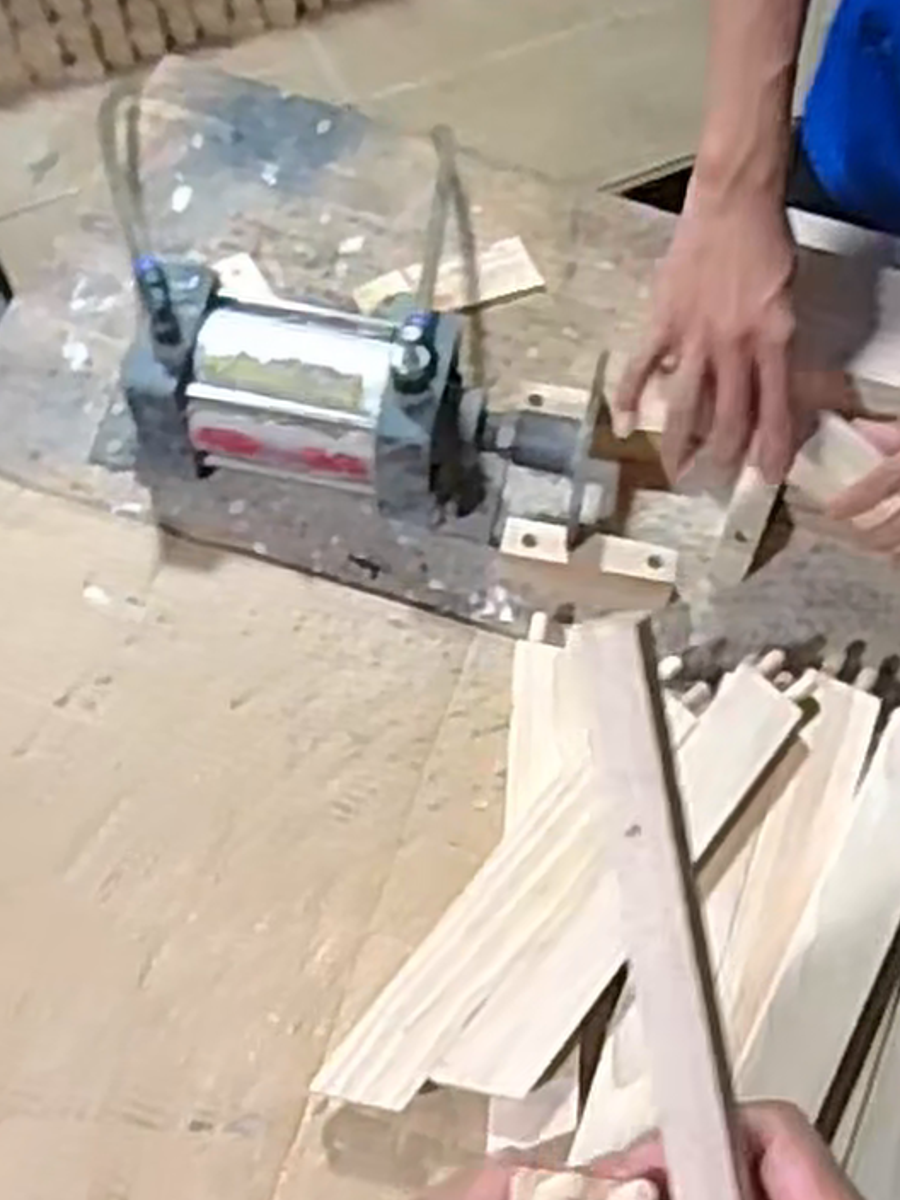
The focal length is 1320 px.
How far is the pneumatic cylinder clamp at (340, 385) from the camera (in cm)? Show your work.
Edges: (122, 366), (617, 472)
True span ≈ 30.8 cm
Span in pixels = √((617 − 122)² + (472 − 366)²) = 506 px
Distance = focal length × true span ÷ span in pixels = 1320 × 30.8 ÷ 506 = 80.3 cm
